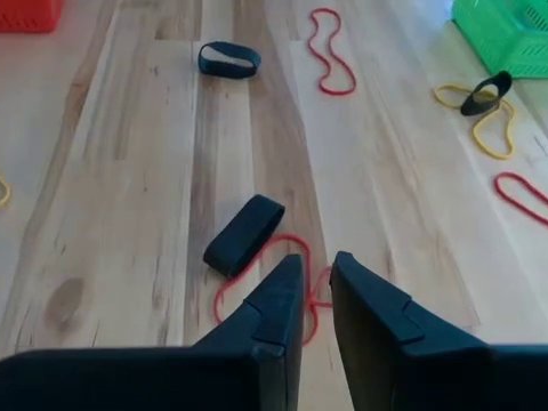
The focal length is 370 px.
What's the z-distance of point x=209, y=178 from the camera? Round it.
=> 27 cm
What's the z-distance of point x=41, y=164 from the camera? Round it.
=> 26 cm
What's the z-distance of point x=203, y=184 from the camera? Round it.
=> 26 cm
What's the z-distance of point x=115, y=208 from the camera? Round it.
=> 25 cm
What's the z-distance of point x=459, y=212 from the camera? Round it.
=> 27 cm
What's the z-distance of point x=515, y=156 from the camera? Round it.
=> 31 cm
